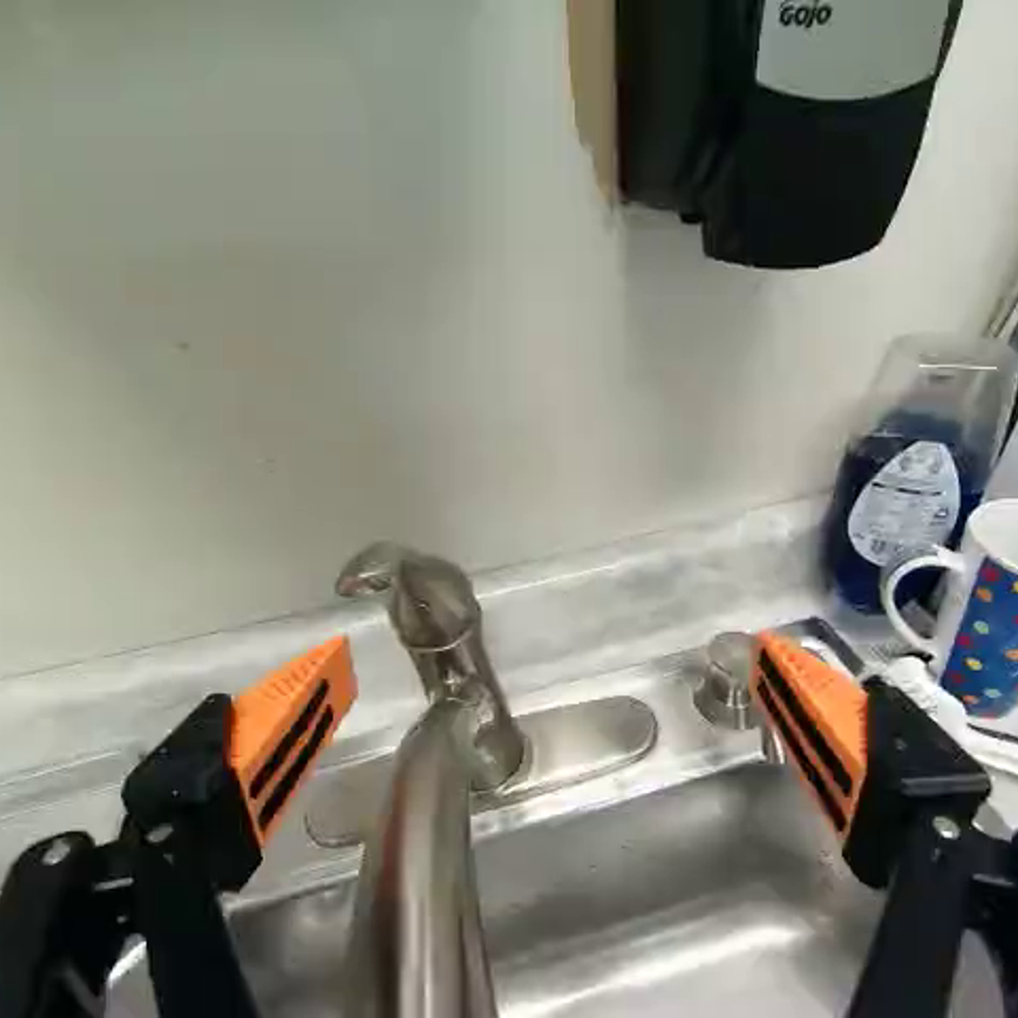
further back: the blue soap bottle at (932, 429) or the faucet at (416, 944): the blue soap bottle
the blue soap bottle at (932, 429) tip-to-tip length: 20.6 cm
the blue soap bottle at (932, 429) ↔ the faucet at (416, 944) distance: 37.6 cm
